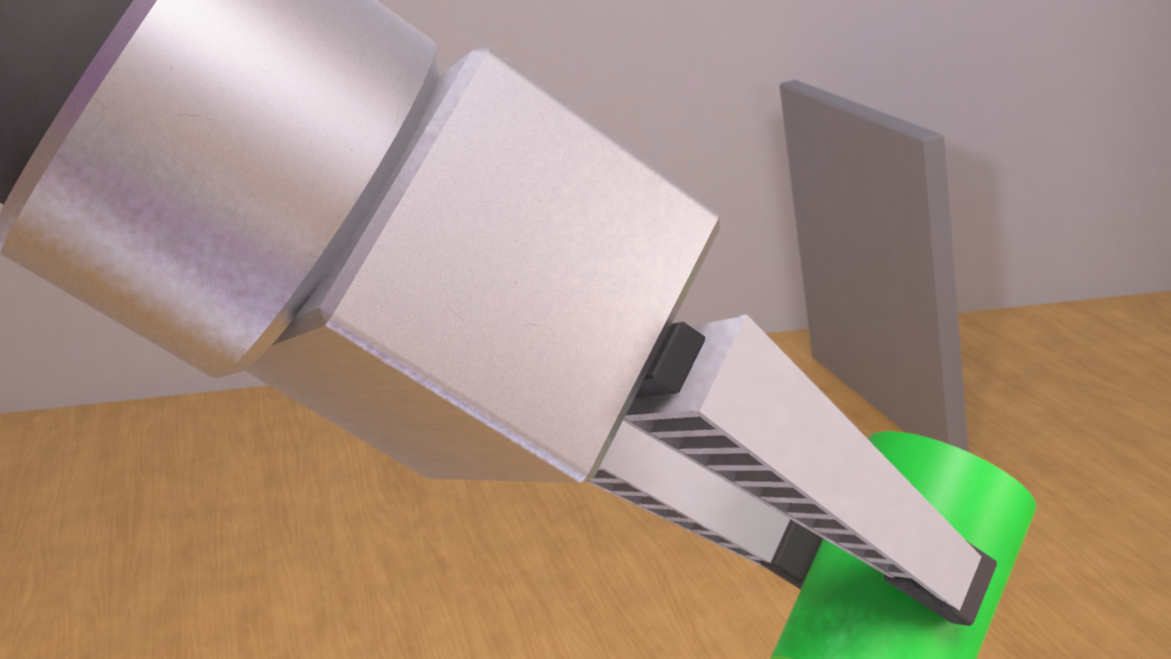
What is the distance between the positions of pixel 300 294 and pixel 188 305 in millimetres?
19

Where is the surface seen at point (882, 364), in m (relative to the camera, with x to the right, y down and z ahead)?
(0.457, 0.054, 2.133)

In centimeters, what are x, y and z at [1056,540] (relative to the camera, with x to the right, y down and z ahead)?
(60.7, 27.2, 178.1)

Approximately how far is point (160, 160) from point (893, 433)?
0.167 meters

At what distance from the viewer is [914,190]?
1.871m

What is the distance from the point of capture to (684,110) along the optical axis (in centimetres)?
242.7

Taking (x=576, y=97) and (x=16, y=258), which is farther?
(x=576, y=97)

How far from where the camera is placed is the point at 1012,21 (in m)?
2.294

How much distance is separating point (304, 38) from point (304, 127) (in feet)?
0.049

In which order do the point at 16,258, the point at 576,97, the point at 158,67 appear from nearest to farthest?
1. the point at 158,67
2. the point at 16,258
3. the point at 576,97

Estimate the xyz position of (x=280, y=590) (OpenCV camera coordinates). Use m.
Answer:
(-0.442, 0.378, 2.004)

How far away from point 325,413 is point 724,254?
2.260 meters

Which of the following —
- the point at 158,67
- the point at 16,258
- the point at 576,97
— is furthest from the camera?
the point at 576,97

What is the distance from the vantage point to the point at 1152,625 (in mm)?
1590

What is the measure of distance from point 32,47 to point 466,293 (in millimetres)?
76

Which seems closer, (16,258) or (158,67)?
(158,67)

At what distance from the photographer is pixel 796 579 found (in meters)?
0.315

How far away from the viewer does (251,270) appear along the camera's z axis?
221 millimetres

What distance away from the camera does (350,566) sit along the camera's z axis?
2.032 meters

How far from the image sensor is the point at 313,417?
256.8cm

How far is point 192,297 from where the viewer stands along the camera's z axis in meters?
0.225

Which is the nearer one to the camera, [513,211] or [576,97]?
[513,211]

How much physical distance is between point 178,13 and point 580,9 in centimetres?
222.9
